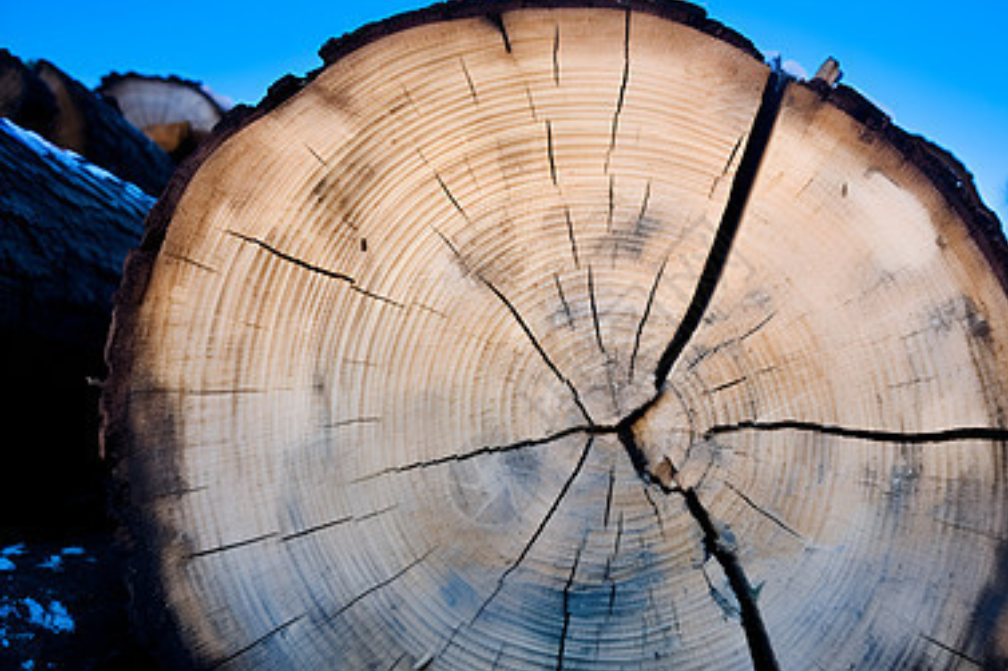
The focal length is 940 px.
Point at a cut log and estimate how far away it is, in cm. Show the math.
Position in the image: (167, 110)
Endpoints: (100, 84), (212, 129)
Apparent size = sqrt((212 - 100)^2 + (129 - 84)^2) = 121 px
Real size: about 36.0 cm
Distance from the camera = focal length * real size / apparent size = 940 * 36.0 / 121 = 279.7 cm
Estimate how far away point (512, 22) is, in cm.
83.1
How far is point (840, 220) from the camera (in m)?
0.862
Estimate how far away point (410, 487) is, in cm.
84.7
